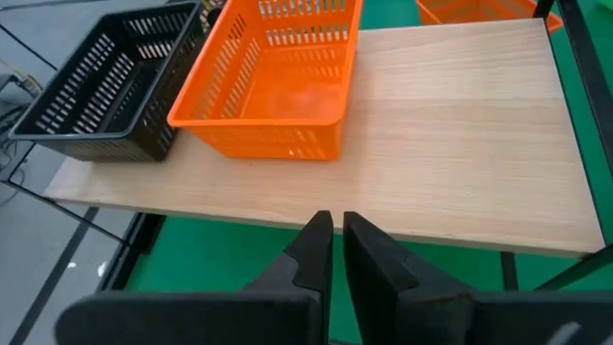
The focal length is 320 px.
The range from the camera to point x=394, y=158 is 22.1cm.
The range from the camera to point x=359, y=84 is 26.7cm.
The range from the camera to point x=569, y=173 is 18.8cm.
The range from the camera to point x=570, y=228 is 17.2cm.
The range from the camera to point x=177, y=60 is 26.3cm.
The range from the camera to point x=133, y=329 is 3.5cm.
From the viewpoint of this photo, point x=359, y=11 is 22.6cm away.
